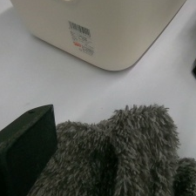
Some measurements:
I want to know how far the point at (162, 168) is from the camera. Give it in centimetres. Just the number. 9.3
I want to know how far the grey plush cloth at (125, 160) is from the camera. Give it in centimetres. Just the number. 8.9
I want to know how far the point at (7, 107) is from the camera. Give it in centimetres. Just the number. 22.1
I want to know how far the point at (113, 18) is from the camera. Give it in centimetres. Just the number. 15.4
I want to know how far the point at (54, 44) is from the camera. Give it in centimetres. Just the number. 25.0
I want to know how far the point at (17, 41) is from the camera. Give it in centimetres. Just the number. 28.0
